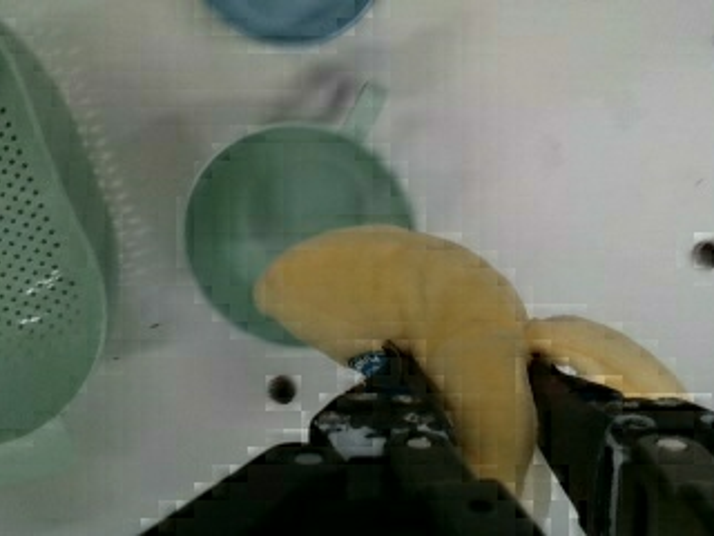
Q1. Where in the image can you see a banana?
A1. [425, 295]

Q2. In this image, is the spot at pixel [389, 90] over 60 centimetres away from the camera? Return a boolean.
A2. false

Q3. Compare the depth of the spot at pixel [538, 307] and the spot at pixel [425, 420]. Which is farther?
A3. spot at pixel [538, 307]

